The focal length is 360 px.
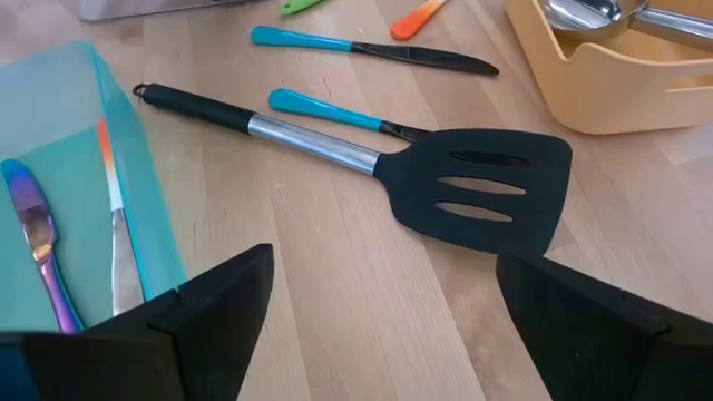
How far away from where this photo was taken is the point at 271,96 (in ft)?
1.007

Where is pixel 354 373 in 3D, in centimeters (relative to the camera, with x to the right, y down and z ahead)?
(0.0, 10.2, 20.8)

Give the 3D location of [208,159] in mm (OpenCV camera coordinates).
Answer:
(-117, -30, 288)

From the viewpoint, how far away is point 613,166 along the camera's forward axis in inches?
10.11

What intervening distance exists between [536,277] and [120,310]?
0.825 ft

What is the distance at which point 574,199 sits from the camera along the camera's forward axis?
0.248 metres

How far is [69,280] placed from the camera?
24.9 centimetres

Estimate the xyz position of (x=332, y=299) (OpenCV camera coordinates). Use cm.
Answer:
(-1.4, 6.4, 22.9)

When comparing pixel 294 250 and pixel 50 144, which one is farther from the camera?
pixel 50 144

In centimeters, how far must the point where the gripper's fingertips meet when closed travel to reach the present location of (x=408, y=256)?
13.3

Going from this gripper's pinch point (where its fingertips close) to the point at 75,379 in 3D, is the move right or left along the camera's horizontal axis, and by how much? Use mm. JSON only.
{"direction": "left", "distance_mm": 42}

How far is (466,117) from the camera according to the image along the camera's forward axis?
11.33 inches

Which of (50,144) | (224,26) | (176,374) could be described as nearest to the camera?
(176,374)

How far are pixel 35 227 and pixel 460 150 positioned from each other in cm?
31.5

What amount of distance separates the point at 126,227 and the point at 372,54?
0.247 meters

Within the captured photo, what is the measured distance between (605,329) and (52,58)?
35.8 centimetres

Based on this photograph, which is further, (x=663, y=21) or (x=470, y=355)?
(x=663, y=21)

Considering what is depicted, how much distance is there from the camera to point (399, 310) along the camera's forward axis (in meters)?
0.223

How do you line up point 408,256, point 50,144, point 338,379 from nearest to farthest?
point 338,379 < point 408,256 < point 50,144

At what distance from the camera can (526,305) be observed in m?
0.091

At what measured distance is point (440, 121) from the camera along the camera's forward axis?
11.32 inches

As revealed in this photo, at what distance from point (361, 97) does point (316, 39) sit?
0.080 m

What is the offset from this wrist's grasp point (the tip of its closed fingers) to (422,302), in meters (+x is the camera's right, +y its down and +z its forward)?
(0.031, 0.046, 0.115)

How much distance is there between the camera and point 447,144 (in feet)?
0.832

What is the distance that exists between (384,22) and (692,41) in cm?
23.4

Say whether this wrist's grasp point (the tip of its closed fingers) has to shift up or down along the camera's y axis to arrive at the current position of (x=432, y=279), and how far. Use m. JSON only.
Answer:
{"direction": "down", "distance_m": 0.033}

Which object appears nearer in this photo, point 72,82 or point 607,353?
point 607,353
